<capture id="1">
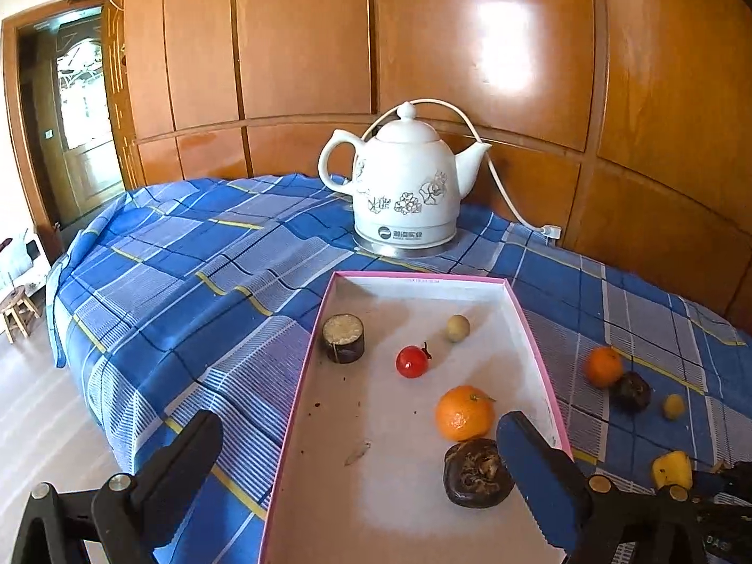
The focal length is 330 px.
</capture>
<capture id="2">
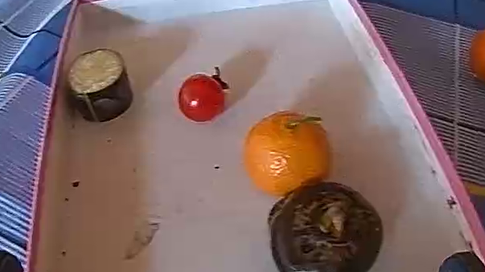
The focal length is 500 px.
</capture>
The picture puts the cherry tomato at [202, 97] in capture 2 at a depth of 10.6in.
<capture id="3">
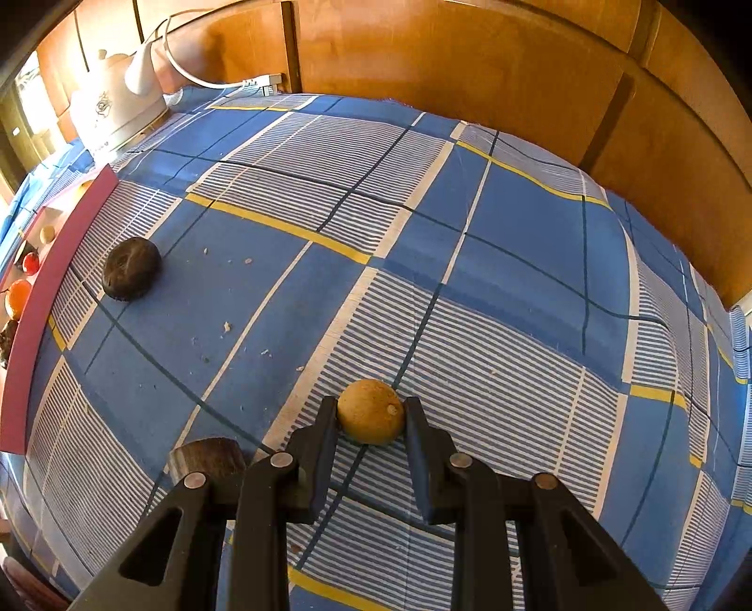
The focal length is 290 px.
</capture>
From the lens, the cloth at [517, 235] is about 6.6in away.
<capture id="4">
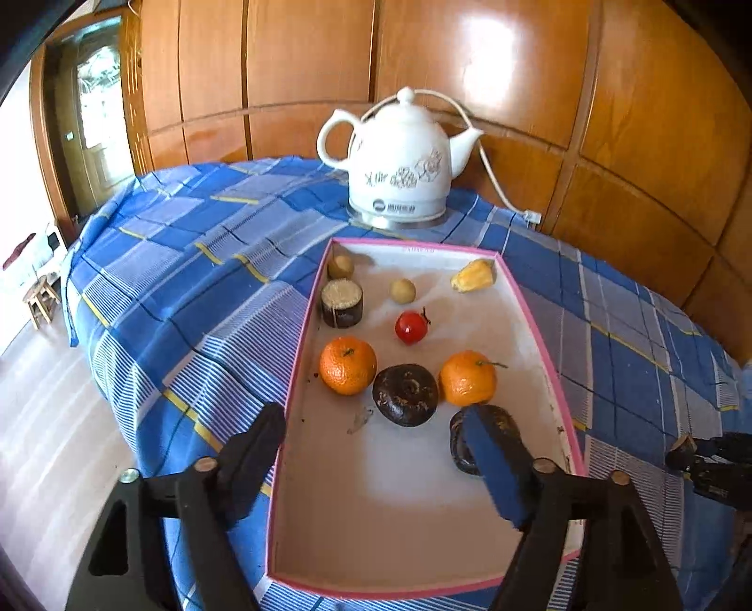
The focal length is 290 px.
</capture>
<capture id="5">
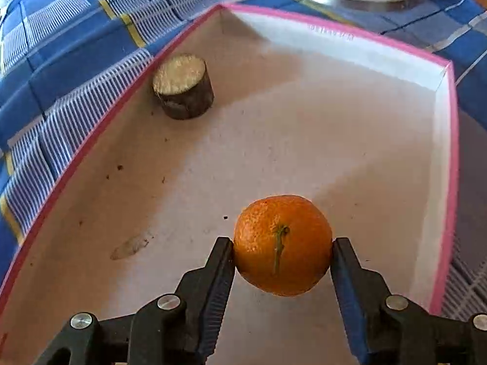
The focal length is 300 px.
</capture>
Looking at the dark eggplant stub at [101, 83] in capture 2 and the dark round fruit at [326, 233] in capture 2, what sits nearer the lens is the dark round fruit.
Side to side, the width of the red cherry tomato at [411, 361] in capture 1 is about 1.2in.
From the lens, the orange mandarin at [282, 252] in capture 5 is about 4.2in away.
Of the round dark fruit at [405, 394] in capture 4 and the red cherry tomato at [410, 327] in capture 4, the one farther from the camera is the red cherry tomato.
